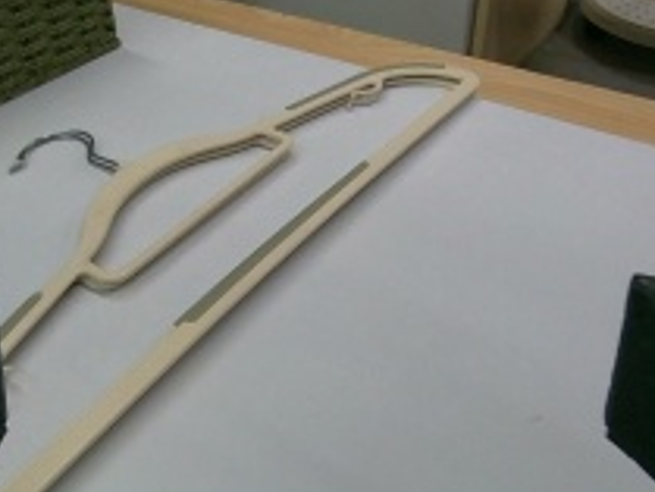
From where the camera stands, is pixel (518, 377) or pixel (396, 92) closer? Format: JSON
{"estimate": "pixel (518, 377)"}
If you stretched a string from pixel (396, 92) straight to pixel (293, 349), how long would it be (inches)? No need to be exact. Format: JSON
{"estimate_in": 9}
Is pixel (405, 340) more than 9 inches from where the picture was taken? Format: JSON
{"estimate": true}
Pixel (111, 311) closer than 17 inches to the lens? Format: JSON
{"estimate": true}
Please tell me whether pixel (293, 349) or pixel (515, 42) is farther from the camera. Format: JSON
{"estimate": "pixel (515, 42)"}
